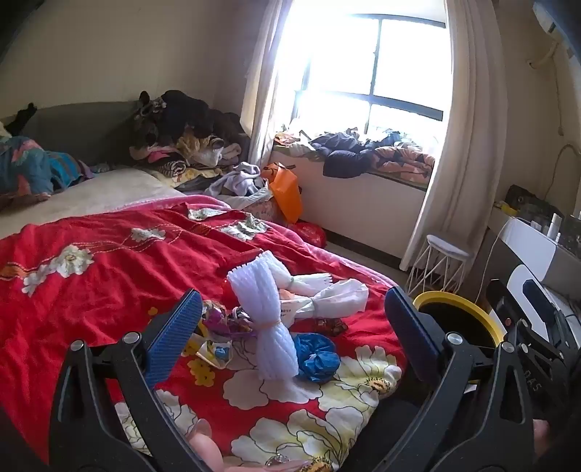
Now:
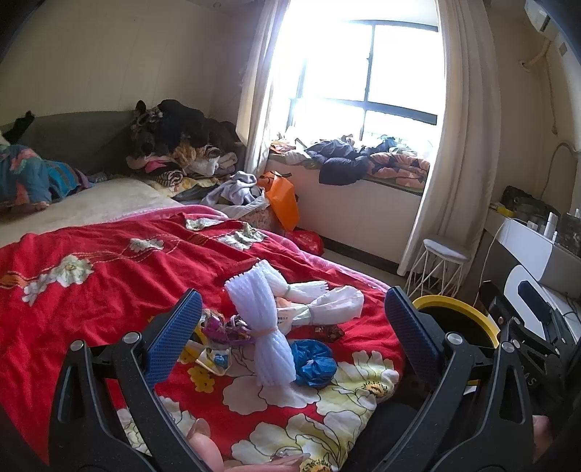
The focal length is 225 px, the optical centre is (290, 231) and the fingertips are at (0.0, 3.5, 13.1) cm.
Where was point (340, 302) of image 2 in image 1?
[344, 295]
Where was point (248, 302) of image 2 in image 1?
[250, 293]
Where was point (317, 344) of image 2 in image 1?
[320, 337]
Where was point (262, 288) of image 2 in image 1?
[266, 279]
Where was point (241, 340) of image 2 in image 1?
[243, 332]
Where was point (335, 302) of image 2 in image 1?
[339, 296]
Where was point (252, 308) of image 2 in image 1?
[255, 300]
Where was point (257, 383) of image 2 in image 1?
[258, 377]
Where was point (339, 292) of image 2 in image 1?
[343, 285]
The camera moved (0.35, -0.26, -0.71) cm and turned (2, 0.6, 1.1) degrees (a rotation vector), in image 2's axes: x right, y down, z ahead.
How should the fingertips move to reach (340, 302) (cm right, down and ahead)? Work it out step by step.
Match in image 1: (344, 295)
Lens distortion: small
With the camera's turn undone = (344, 295) rotated by (-2, -0.6, -1.1) degrees = (343, 302)
Disparity in x = 343 - 340 = 3 px, too small to triangulate
Depth: about 31.9 cm
Right of the camera: about 7.4 cm
Down from the camera: about 10.7 cm
Offset = (right, down, depth) - fingertips = (7.4, 10.7, 31.9) - (0.0, 3.5, 13.1) = (7.4, 7.2, 18.8) cm
Between the fingers? no
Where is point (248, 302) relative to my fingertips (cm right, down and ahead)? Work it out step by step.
Match in image 1: (250, 293)
Lens distortion: small
With the camera's turn undone = (250, 293) rotated by (-2, -0.6, -1.1) degrees = (248, 302)
Disparity in x = 248 - 248 = 0 px, too small to triangulate
Depth: about 24.8 cm
Right of the camera: about -4.9 cm
Down from the camera: about 8.2 cm
Offset = (right, down, depth) - fingertips = (-4.9, 8.2, 24.8) - (0.0, 3.5, 13.1) = (-4.9, 4.7, 11.7) cm
Between the fingers? no
